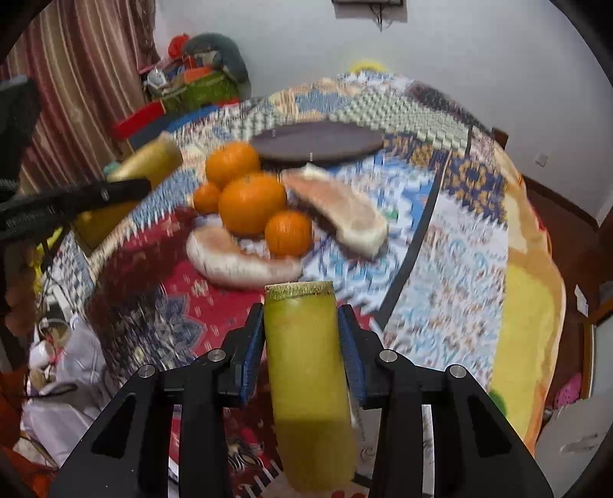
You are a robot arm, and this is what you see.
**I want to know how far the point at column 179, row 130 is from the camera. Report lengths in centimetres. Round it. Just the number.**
44

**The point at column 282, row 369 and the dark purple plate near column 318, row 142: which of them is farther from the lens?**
dark purple plate near column 318, row 142

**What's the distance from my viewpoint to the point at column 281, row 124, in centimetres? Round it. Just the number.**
40

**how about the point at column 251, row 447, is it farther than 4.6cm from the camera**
yes

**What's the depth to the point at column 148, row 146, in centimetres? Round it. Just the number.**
15

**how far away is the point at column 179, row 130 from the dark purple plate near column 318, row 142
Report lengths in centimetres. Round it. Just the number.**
35

